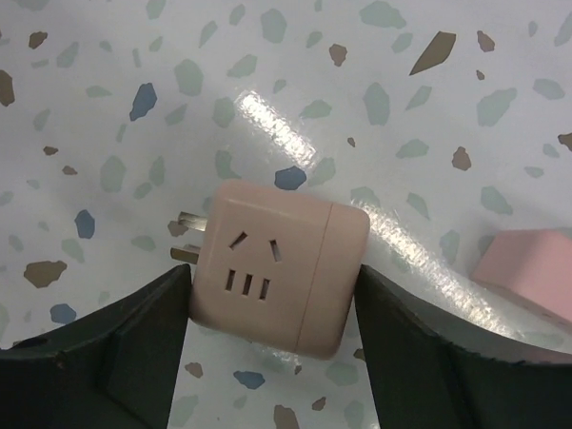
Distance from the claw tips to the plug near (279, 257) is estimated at 21 mm.
